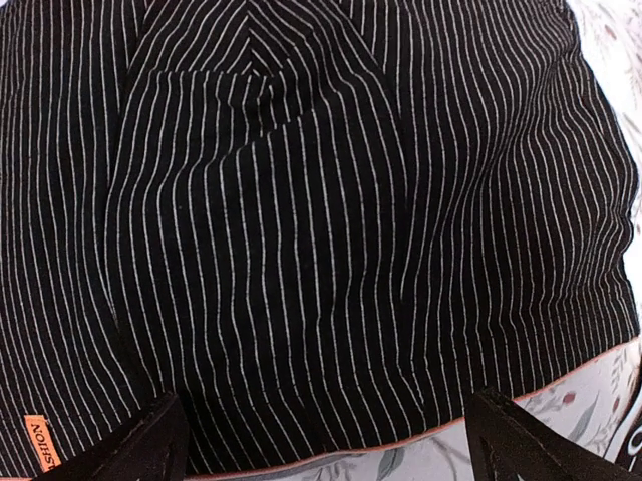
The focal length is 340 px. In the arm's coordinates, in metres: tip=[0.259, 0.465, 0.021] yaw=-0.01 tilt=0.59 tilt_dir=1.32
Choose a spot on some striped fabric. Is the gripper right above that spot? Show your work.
Striped fabric: pixel (319, 217)
Where the gripper would land: (322, 401)
Offset right in the picture ≈ 0.000 m
Offset up in the picture ≈ 0.060 m
Picture right, in the arm's axes = (cos(yaw), sin(yaw)) = (cos(-0.01), sin(-0.01)) = (1.000, -0.010)
Picture up, in the arm's axes = (-sin(yaw), cos(yaw)) = (0.010, 1.000)
Move = offset right × picture right + offset up × picture up = 0.000 × (1.000, -0.010) + 0.060 × (0.010, 1.000) = (0.001, 0.060) m
Target = tip + move = (0.259, 0.465) + (0.001, 0.060) = (0.260, 0.525) m
Length of the move = √(0.001² + 0.060²) = 0.060 m
Lined up (within 0.02 m)? 0.060 ≥ 0.02, so no
